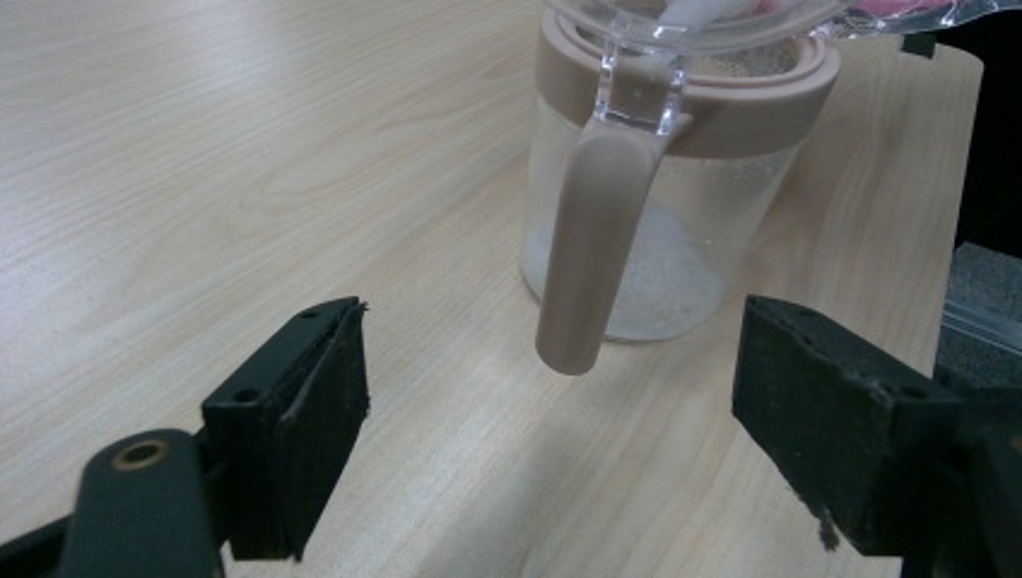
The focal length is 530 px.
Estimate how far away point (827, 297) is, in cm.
20.2
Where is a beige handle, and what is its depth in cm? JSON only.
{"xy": [618, 150], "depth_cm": 10.7}
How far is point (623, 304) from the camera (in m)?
0.166
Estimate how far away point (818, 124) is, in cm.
29.4
